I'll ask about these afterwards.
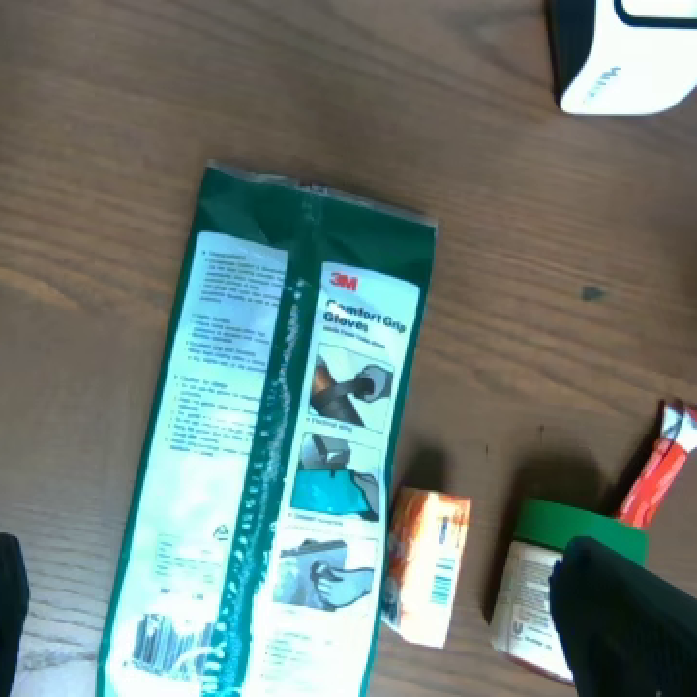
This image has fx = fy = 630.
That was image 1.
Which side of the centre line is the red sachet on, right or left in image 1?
Right.
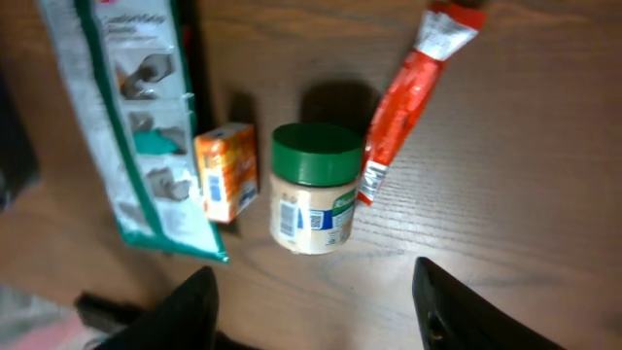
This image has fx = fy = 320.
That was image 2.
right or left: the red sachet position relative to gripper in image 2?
Right.
